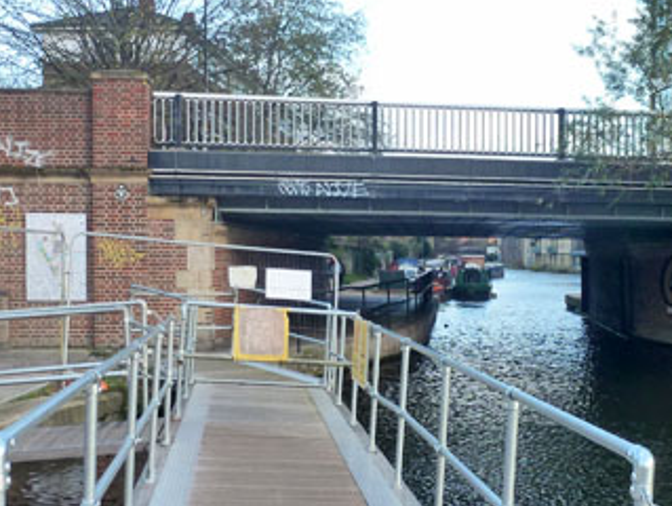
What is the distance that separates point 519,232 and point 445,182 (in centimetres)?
1357

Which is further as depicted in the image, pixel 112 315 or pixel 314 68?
pixel 314 68

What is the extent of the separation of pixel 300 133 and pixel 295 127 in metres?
0.14

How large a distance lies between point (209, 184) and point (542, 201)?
596cm

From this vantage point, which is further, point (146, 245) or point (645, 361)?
point (645, 361)

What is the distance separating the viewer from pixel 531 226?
89.8 ft

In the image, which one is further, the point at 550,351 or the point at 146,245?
the point at 550,351

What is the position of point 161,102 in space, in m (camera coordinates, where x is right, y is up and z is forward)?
(-3.03, 2.64, 18.20)

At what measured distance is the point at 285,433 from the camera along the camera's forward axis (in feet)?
30.6

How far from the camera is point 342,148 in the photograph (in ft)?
58.3

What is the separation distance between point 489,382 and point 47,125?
571 inches

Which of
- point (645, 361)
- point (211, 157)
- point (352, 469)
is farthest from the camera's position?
point (645, 361)

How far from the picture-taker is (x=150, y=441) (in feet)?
22.9

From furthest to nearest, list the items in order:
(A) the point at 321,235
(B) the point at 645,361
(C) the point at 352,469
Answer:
(A) the point at 321,235, (B) the point at 645,361, (C) the point at 352,469

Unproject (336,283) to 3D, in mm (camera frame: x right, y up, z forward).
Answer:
(13, -405, 13134)

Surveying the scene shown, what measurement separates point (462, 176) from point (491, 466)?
773 centimetres

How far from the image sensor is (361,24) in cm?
3383

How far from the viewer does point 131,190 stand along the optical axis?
695 inches

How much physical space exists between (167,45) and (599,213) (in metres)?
17.7

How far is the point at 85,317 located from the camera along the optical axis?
18.0m

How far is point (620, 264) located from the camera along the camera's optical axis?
30024 millimetres

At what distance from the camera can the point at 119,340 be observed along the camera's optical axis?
17.8 m

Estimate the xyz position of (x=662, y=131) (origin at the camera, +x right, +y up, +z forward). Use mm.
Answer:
(5873, 2200, 17416)
